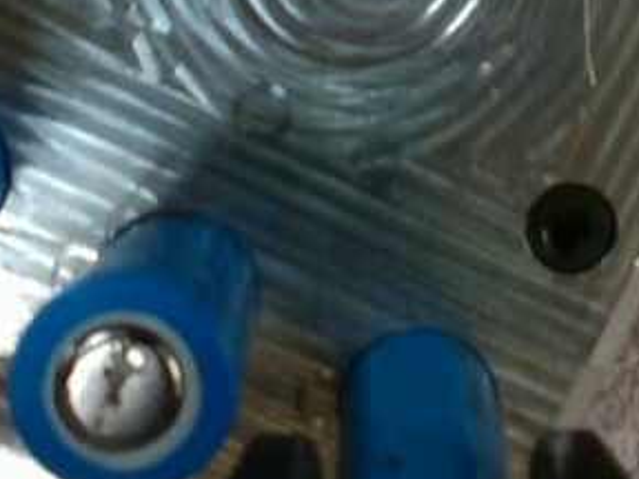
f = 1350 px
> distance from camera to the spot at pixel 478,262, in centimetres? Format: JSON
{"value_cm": 15.7}
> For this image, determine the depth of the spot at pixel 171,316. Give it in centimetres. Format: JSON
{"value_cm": 11.0}
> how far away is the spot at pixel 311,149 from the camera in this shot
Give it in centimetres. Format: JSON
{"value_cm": 15.5}
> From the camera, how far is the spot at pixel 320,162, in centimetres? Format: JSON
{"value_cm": 15.5}
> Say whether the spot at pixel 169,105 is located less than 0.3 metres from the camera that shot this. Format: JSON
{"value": true}
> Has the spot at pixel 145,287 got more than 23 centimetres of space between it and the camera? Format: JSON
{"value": false}
